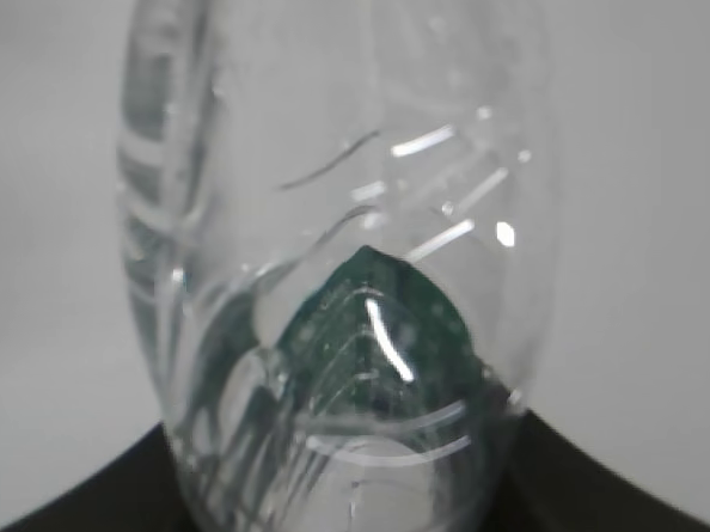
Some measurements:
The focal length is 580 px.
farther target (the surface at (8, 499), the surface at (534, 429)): The surface at (8, 499)
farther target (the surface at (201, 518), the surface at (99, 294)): The surface at (99, 294)
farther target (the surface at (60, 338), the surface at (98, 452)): The surface at (98, 452)
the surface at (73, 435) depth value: 33.6 cm
